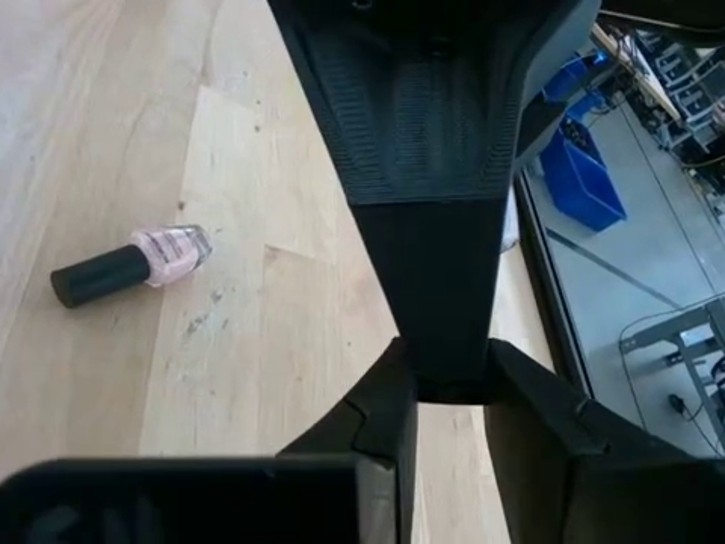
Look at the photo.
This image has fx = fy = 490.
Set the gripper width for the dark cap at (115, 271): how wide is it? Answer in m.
~0.015 metres
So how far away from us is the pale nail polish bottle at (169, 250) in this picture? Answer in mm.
~201 millimetres
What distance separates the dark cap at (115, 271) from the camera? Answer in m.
~0.186 metres
